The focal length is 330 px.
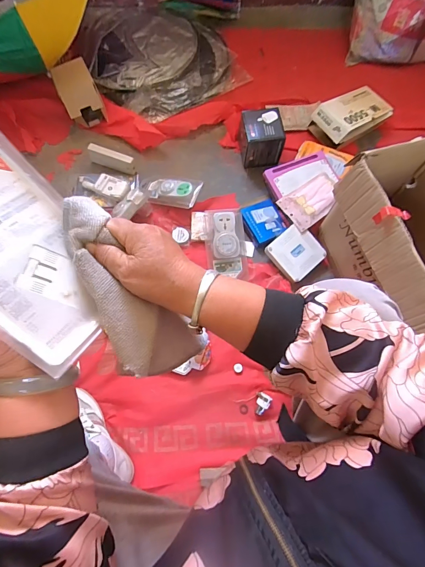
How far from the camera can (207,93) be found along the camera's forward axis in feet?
3.69

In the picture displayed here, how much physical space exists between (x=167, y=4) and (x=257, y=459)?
158.9 cm

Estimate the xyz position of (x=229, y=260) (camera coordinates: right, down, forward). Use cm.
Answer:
(4.6, -6.4, 89.4)

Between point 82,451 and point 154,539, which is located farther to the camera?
point 154,539

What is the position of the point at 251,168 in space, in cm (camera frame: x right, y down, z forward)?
(12.2, -36.1, 102.7)

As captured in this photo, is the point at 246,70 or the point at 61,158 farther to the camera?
the point at 246,70

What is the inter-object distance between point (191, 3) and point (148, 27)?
0.26m

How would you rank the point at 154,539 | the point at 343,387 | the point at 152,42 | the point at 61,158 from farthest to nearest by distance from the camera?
the point at 152,42 → the point at 61,158 → the point at 154,539 → the point at 343,387

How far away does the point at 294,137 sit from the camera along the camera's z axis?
3.708 ft

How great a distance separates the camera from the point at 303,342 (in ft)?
0.87

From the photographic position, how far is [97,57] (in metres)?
1.12

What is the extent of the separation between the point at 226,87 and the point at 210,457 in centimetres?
114.3

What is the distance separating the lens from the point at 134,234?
29.2 centimetres

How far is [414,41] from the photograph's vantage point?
1192 mm

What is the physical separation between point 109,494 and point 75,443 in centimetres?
10.5

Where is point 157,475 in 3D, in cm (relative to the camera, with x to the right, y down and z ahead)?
(-12.1, 42.4, 72.1)

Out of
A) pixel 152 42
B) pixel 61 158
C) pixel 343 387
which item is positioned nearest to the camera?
pixel 343 387

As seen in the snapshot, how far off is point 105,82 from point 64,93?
0.599ft

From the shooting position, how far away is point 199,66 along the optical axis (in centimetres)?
112.0

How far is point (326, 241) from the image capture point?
0.88 metres

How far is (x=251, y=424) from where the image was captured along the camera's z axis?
0.76 metres

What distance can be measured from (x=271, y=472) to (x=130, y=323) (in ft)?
0.57

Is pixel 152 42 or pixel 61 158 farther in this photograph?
pixel 152 42
